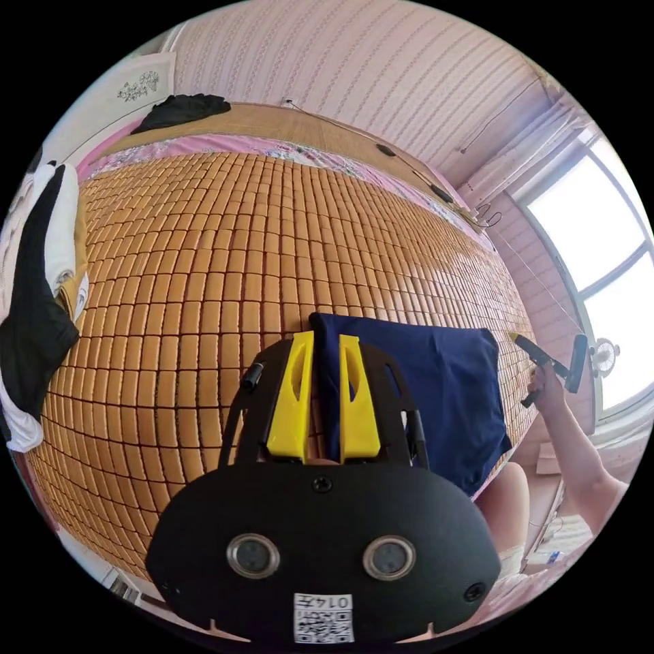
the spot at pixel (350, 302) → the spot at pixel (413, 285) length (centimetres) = 16
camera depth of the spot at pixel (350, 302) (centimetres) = 27
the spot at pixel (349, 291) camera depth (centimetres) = 27
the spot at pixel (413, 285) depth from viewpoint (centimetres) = 35
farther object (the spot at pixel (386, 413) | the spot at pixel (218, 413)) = spot at pixel (218, 413)
